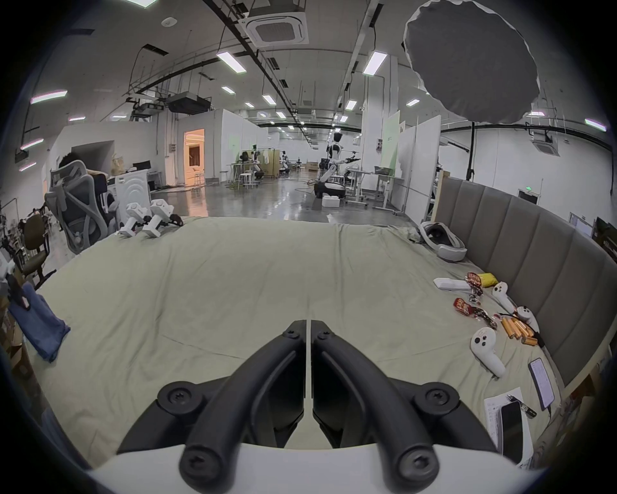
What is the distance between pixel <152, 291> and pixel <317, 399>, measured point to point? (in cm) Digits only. 52.0
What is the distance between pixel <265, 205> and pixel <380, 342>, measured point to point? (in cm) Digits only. 348.8
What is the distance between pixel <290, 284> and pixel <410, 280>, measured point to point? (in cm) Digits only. 36.5
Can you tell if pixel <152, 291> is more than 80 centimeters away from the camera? No
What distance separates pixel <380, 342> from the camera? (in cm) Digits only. 31.7
